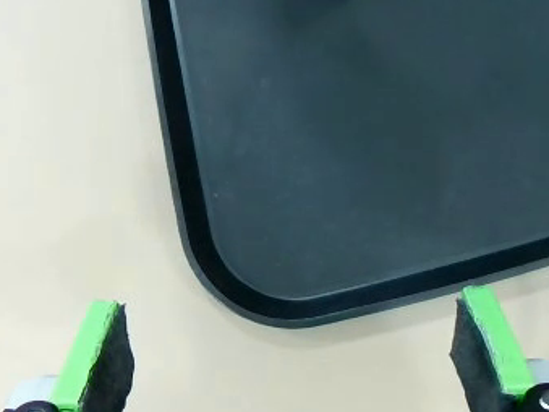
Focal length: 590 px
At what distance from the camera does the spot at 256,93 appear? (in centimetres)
Depth: 31.8 cm.
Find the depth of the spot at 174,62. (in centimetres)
32.2 cm from the camera.
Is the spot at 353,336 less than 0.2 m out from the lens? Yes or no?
No
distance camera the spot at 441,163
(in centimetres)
About 30.2 cm.
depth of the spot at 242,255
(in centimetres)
The camera is 30.7 cm from the spot at 242,255.
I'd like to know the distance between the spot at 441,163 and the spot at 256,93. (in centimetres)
It comes to 10.7 cm.
